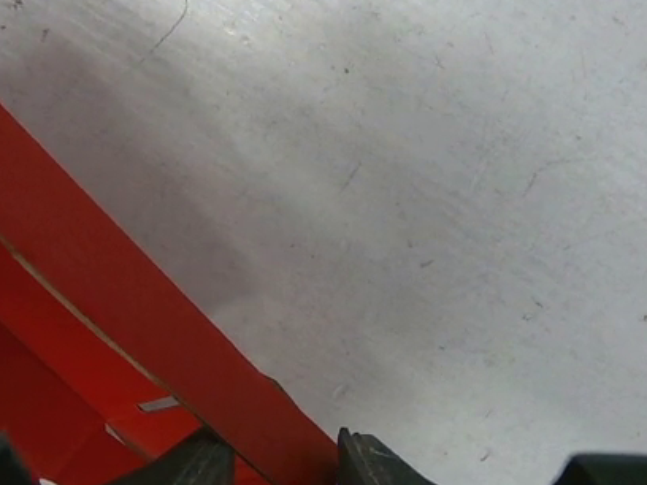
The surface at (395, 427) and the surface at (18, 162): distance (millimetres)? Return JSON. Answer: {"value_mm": 145}
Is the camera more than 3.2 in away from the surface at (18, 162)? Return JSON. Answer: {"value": true}
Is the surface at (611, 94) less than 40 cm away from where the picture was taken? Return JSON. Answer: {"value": true}
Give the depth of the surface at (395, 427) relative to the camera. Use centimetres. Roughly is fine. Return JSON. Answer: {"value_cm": 21}
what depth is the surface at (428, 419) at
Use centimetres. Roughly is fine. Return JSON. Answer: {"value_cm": 21}
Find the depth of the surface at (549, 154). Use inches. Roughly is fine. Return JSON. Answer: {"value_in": 7}
